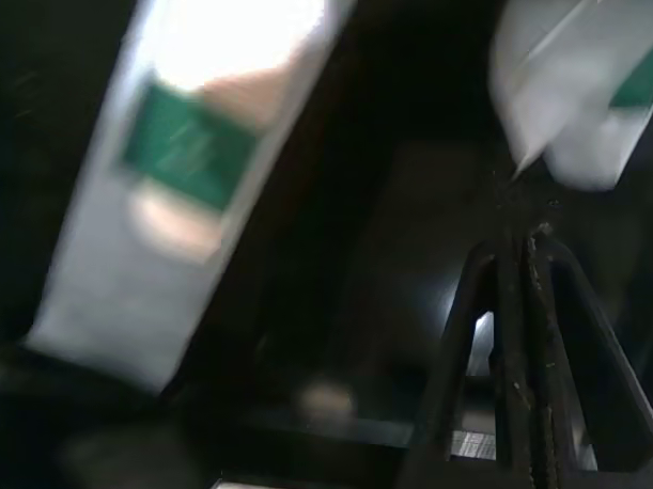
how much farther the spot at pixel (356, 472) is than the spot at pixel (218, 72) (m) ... 0.031
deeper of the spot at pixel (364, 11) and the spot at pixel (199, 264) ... spot at pixel (199, 264)
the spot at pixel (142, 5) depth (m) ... 0.168
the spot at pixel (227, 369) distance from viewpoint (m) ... 0.214
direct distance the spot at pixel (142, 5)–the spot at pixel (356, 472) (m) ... 0.133
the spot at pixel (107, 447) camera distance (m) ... 0.207
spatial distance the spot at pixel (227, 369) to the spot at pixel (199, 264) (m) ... 0.037
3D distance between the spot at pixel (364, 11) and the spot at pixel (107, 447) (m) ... 0.139
